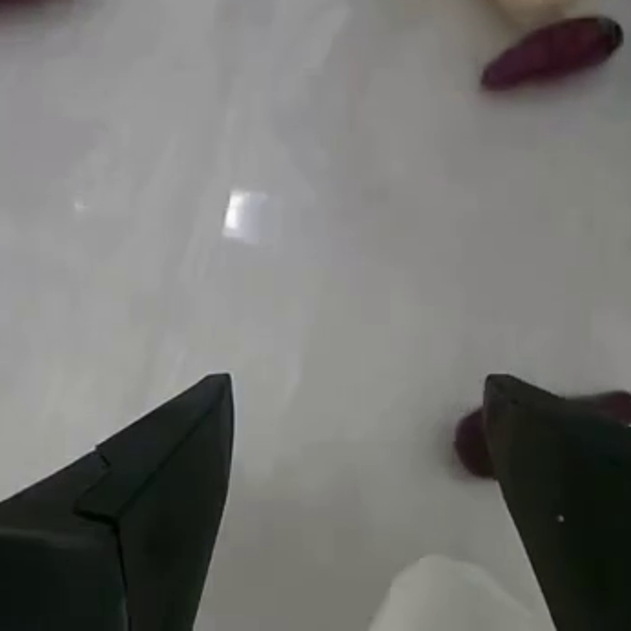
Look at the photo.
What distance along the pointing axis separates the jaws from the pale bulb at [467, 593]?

3.3 cm

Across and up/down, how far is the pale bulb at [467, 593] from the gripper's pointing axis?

3.5 cm to the right; 7.8 cm down

